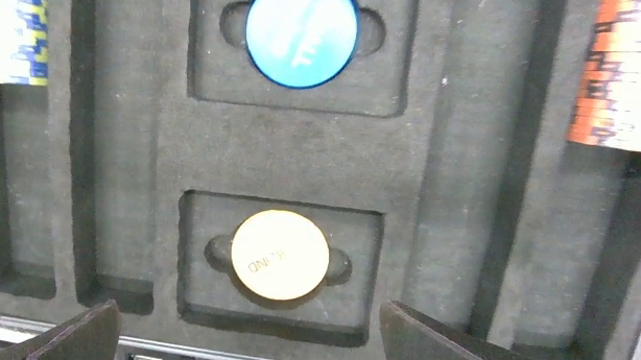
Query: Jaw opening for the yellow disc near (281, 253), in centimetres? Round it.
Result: About 5 centimetres across.
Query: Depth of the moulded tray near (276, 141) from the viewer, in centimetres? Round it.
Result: That's 19 centimetres.
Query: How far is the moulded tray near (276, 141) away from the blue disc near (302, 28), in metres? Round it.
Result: About 0.05 metres, straight-line.
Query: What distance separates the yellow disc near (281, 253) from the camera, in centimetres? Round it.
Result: Roughly 22 centimetres from the viewpoint.
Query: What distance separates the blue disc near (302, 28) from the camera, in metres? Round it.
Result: I'd estimate 0.20 metres.
